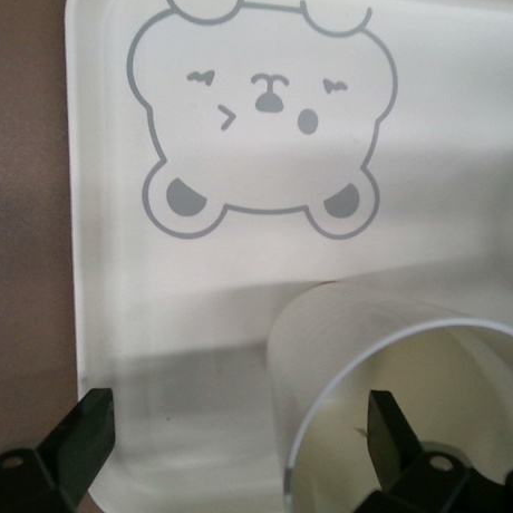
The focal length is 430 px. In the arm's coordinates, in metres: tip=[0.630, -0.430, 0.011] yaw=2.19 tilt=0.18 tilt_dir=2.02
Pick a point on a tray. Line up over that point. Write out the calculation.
Tray: at (280, 136)
Where the gripper would land: (236, 395)
Error right in the image: about 0.020 m
Error up in the image: about 0.105 m
Image right, in the arm's axes = (cos(yaw), sin(yaw)) = (cos(2.19), sin(2.19)) = (-0.580, 0.814)
Image up, in the arm's axes = (-sin(yaw), cos(yaw)) = (-0.814, -0.580)
Move = error right * image right + error up * image up = 0.020 * (-0.580, 0.814) + 0.105 * (-0.814, -0.580) = (-0.097, -0.045) m
New position = tip + move = (0.630, -0.430) + (-0.097, -0.045) = (0.533, -0.475) m
Length of the move = sqrt((-0.097)^2 + (-0.045)^2) = 0.107 m
Lined up to begin with (within 0.02 m)? 0.107 >= 0.02, so no
